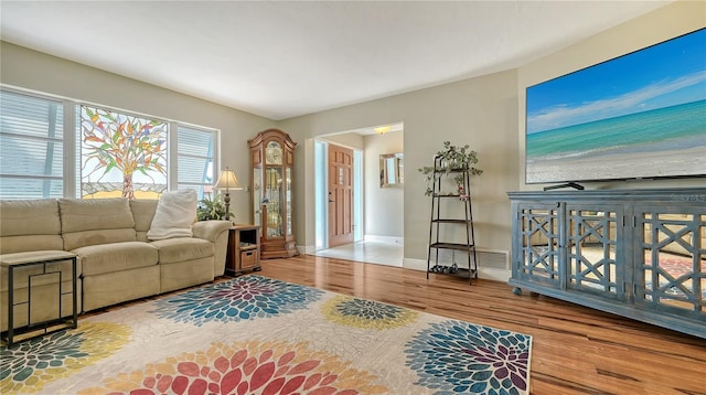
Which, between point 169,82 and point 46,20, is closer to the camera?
point 46,20

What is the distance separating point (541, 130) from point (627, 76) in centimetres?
72

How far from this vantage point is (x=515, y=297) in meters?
2.81

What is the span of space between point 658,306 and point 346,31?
10.2 ft

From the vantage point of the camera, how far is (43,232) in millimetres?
2643

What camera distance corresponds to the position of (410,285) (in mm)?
3219

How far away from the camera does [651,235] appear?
204 cm

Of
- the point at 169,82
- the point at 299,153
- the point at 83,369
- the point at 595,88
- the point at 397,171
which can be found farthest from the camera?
the point at 397,171

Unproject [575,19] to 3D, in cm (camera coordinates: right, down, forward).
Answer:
(181, -145, 235)

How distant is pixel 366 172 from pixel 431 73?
3341 millimetres

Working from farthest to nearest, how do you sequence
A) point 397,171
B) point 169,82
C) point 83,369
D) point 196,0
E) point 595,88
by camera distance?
1. point 397,171
2. point 169,82
3. point 595,88
4. point 196,0
5. point 83,369

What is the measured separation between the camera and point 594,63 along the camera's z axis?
2.60 m

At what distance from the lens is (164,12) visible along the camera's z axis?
2.23 m

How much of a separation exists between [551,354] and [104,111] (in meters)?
4.86

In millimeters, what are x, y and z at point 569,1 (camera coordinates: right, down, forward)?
(1602, -1447, 2135)

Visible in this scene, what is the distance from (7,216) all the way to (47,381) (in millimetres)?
1817

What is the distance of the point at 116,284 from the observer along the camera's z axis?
8.50 feet

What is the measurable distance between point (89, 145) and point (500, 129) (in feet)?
15.4

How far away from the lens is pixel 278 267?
160 inches

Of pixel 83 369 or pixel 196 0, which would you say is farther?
pixel 196 0

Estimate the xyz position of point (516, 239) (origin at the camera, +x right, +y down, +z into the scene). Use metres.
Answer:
(1.62, 0.42, 2.86)

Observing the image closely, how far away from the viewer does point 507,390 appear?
1.45 metres

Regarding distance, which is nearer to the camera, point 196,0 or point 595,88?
point 196,0
